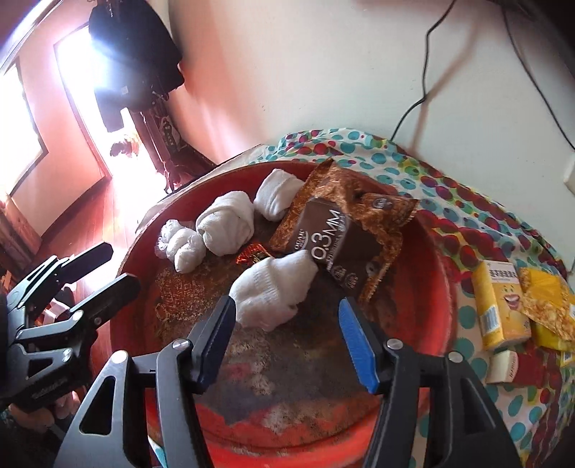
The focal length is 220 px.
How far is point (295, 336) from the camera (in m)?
0.174
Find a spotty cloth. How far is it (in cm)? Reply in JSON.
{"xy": [403, 169], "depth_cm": 30.1}
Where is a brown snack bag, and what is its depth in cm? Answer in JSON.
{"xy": [345, 230], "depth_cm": 17.2}
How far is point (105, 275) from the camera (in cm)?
105.7
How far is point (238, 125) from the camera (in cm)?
79.5
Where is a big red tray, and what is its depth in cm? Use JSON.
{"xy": [446, 288], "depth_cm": 14.1}
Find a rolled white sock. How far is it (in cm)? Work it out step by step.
Pixel: (271, 293)
Endpoints: (257, 262), (291, 318)
Size in the image = √((291 - 257)² + (318 - 262)²) = 66 px
Real size ≈ 5.0 cm
Depth = focal length × real size / size in the image = 220 × 5.0 / 66 = 16.7 cm
